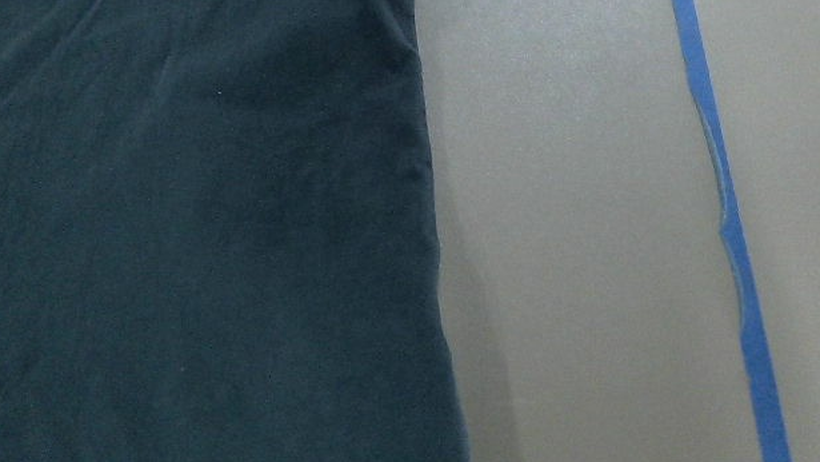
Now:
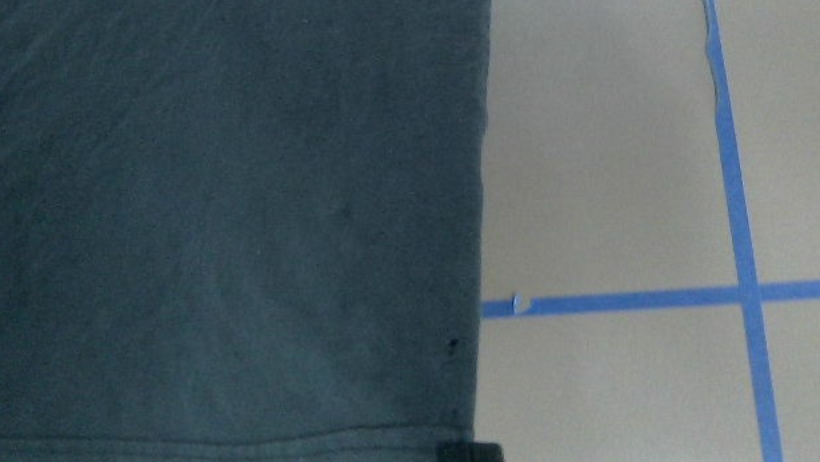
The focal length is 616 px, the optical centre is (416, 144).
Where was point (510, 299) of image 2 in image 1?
out of view
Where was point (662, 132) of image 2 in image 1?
[661, 352]
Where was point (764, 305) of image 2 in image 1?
out of view
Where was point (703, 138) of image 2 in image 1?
[722, 364]
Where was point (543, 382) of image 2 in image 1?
out of view
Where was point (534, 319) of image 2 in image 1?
out of view
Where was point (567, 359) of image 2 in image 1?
out of view
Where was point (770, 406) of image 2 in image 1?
out of view
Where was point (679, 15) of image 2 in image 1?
[680, 179]
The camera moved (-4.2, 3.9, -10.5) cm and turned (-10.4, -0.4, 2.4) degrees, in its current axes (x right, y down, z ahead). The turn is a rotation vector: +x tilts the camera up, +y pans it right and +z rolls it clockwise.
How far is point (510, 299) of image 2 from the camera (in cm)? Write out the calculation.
In image 1: out of view, so can't triangulate
Estimated depth: about 34.9 cm
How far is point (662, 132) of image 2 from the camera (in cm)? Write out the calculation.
In image 1: (661, 352)
Lens distortion: small
Without the rotation = (661, 352) rotated by (10.4, 0.4, -2.4) degrees = (662, 224)
Parallax in y = 224 - 132 = 92 px
Pixels from centre = 224 - 144 = 80 px
Depth = (focal length * move down - pixels from centre * move ahead) / parallax = (616 * 3.9 - 80 * (-10.5)) / 92 = (2402.4 - (-840)) / 92 = 3242.4 / 92 = 35.2 cm
